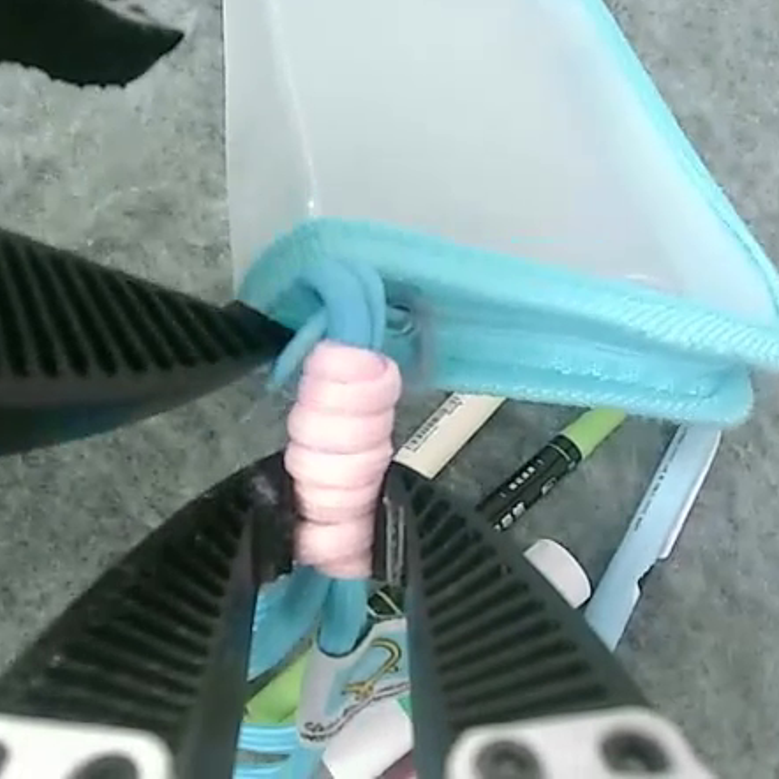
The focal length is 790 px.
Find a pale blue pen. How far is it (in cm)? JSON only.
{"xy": [652, 541], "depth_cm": 22.9}
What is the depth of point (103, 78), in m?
0.124
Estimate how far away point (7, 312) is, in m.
0.084
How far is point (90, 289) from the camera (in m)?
0.096
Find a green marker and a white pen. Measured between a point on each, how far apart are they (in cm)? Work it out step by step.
Green marker: at (561, 457), depth ≈ 22.9 cm
White pen: at (450, 430), depth ≈ 22.2 cm
Difference across the image ≈ 3.3 cm
Depth difference = 22.9 - 22.2 = 0.7 cm
Distance = √(difference across the image² + depth difference²) = √(3.3² + 0.7²) = 3.4 cm
